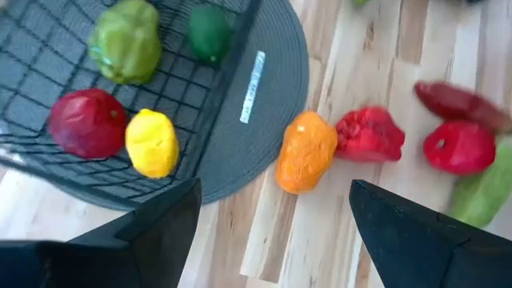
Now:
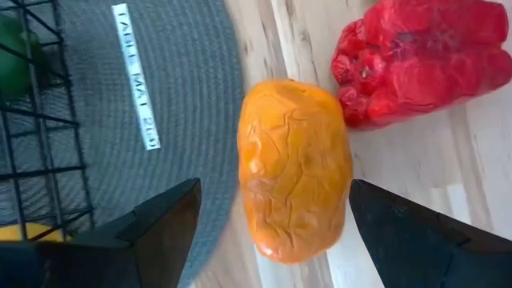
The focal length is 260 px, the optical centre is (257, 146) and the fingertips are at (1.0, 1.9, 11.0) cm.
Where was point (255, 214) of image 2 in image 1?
[290, 157]
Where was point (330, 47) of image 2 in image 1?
[339, 115]
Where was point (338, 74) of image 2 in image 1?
[338, 128]
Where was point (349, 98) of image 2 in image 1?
[339, 138]
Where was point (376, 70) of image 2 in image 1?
[355, 131]
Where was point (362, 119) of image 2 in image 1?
[342, 148]
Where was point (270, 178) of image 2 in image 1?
[303, 145]
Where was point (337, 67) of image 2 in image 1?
[339, 125]
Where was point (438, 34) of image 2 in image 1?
[381, 127]
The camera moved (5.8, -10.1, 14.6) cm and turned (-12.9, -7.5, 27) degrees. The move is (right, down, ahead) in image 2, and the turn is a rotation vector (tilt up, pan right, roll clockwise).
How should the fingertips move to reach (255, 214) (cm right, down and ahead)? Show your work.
In image 1: (290, 157)
Lens distortion: small
With the camera's turn undone = (290, 157) rotated by (12.9, 7.5, -27) degrees = (313, 74)
Shift in y = 74 - 214 = -140 px
Pixels from centre = 74 - 146 = -72 px
Depth = (focal length * move down - pixels from centre * move ahead) / shift = (260 * (-10.1) - (-72) * 14.6) / (-140) = (-2626 - (-1051.2)) / (-140) = -1574.8 / (-140) = 11.2 cm
Right of the camera = (x - centre x) * depth / focal length = (255 - 257) * 11.2 / 260 = -0.1 cm
Down from the camera = (y - centre y) * depth / focal length = (214 - 146) * 11.2 / 260 = 2.9 cm
From the fingertips = (right, down, depth) - fingertips = (-0.1, 2.9, 11.2) - (1.0, 1.9, 11.0) = (-1.1, 1.0, 0.2) cm
Would closing now pinch that exact spot? maybe
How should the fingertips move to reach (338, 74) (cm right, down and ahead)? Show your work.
In image 1: (338, 128)
Lens distortion: small
With the camera's turn undone = (338, 128) rotated by (12.9, 7.5, -27) degrees = (348, 19)
Shift in y = 19 - 74 = -55 px
Pixels from centre = 19 - 146 = -127 px
Depth = (focal length * move down - pixels from centre * move ahead) / shift = (260 * (-10.1) - (-127) * 14.6) / (-55) = (-2626 - (-1854.2)) / (-55) = -771.8 / (-55) = 14.0 cm
Right of the camera = (x - centre x) * depth / focal length = (338 - 257) * 14.0 / 260 = 4.4 cm
Down from the camera = (y - centre y) * depth / focal length = (74 - 146) * 14.0 / 260 = -3.9 cm
From the fingertips = (right, down, depth) - fingertips = (4.4, -3.9, 14.0) - (1.0, 1.9, 11.0) = (3.4, -5.8, 3.0) cm
Would closing now pinch that exact spot? no
